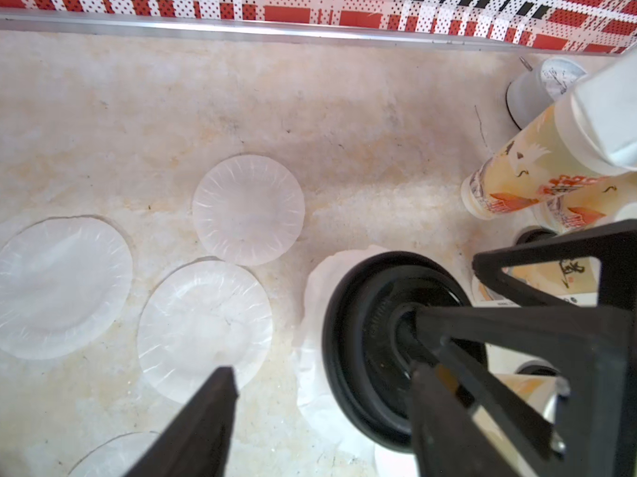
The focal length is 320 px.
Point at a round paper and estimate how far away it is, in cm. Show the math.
Position in the image: (58, 281)
Edges: (27, 229), (85, 344)
Span in the image = sqrt((85 - 27)**2 + (344 - 229)**2) = 129 px
Real span ~ 11.6 cm
Distance = focal length * real span / span in the image = 320 * 11.6 / 129 = 28.8 cm
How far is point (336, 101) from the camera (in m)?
0.421
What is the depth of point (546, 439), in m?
0.116
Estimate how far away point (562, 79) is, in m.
0.462
